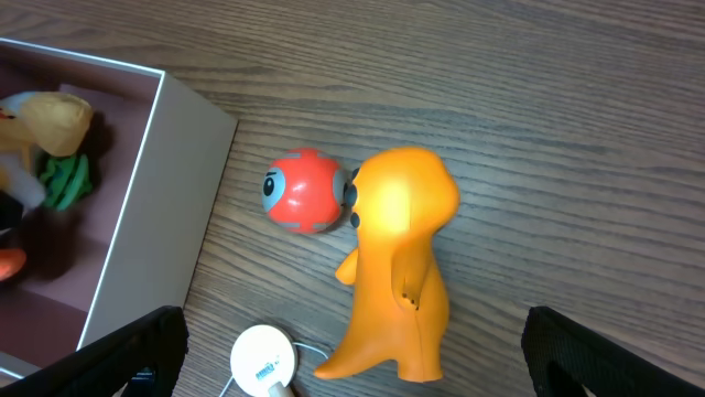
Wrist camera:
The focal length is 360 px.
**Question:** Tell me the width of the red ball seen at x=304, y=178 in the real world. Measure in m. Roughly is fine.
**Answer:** 0.05

